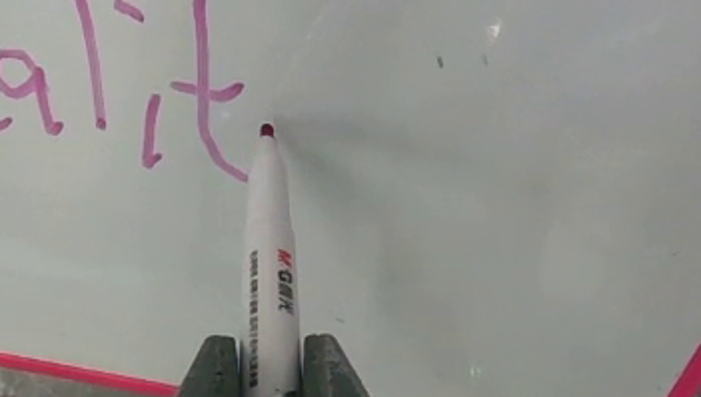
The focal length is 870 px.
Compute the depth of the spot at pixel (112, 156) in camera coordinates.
206 millimeters

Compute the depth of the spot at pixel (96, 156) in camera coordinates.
206 millimeters

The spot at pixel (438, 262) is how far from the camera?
216 millimeters

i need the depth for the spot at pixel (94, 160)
207 millimeters

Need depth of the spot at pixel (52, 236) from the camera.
225 millimeters

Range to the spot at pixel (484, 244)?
211 millimeters

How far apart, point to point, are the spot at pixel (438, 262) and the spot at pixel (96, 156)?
88 millimeters

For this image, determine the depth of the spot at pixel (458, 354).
237 millimeters

